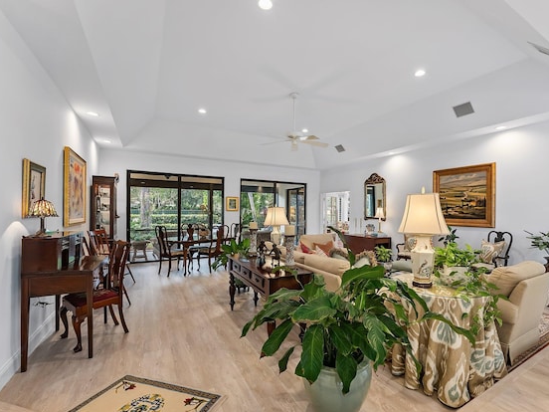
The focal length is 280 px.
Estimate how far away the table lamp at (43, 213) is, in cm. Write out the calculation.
Edges: (55, 208), (37, 233)
Actual size ≈ 29.2 cm
Size in the image = √((55 - 37)² + (233 - 208)²) = 31 px
Distance from the camera = focal length · actual size / size in the image = 280 · 29.2 / 31 = 263.7 cm
